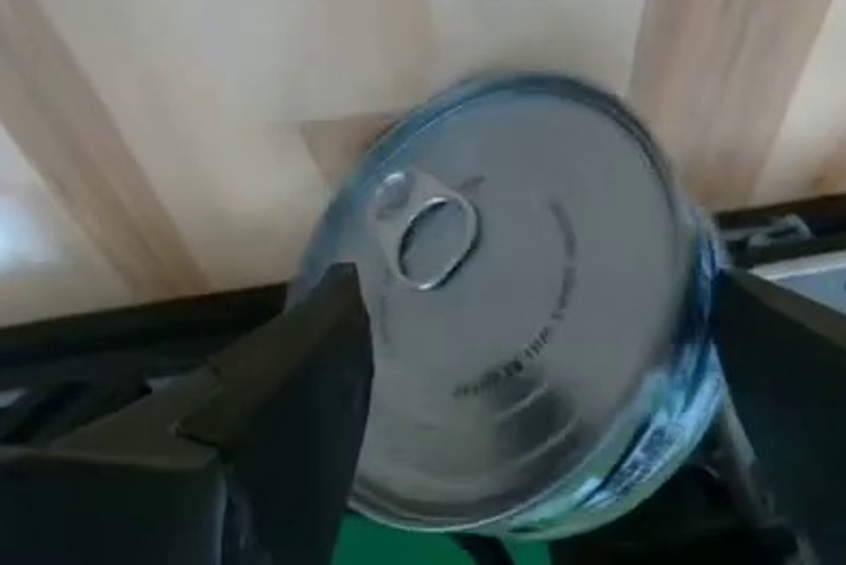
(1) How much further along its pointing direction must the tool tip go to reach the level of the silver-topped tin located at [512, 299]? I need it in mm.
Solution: 15 mm
